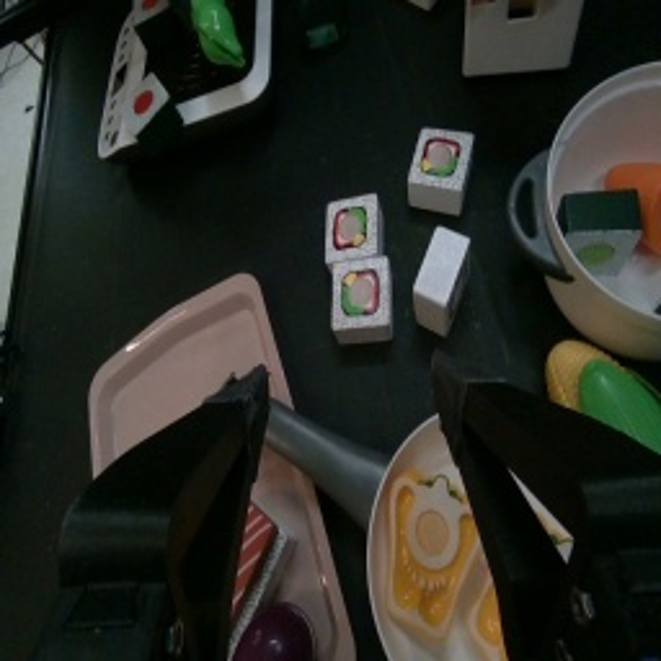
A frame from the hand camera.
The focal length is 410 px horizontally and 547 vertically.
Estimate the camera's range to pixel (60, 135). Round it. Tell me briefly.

About 44 centimeters from the camera.

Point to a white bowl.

(553, 246)

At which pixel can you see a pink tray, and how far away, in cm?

(161, 391), 29 centimeters

